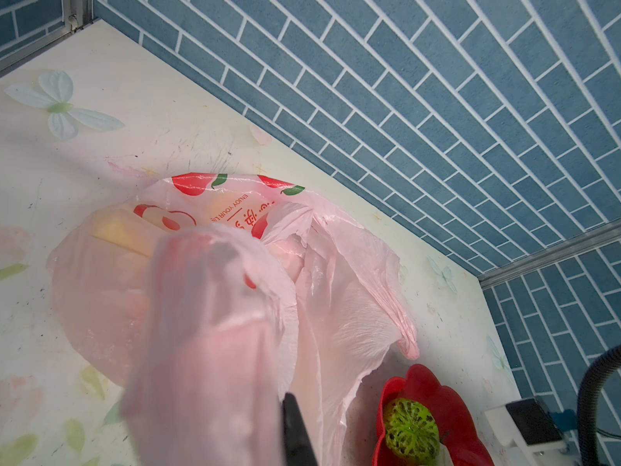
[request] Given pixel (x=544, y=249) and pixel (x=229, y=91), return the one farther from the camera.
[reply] pixel (x=544, y=249)
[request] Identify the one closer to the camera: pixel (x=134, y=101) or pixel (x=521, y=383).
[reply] pixel (x=134, y=101)
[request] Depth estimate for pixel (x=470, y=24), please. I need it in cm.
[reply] 47.7
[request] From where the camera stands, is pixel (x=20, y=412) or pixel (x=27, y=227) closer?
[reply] pixel (x=20, y=412)
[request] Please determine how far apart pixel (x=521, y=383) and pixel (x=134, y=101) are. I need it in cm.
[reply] 110.0
